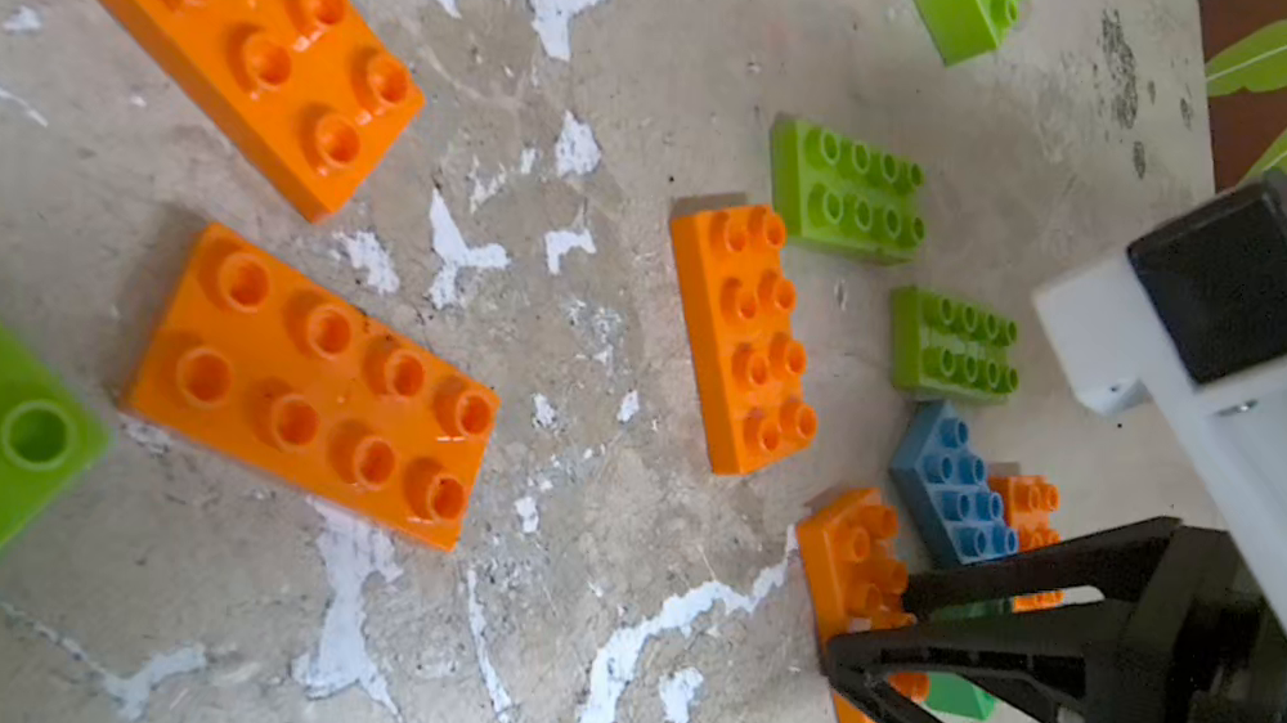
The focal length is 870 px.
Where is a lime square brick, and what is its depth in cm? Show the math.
Location: (844, 189)
Edges: (826, 250), (862, 143)
Span in pixels = √((862 - 826)² + (250 - 143)²) = 113 px
True span ≈ 3.4 cm
Depth = focal length · true span / span in pixels = 870 · 3.4 / 113 = 26.2 cm
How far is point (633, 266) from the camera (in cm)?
21.5
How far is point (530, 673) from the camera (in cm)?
18.8
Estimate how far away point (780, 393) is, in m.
0.234
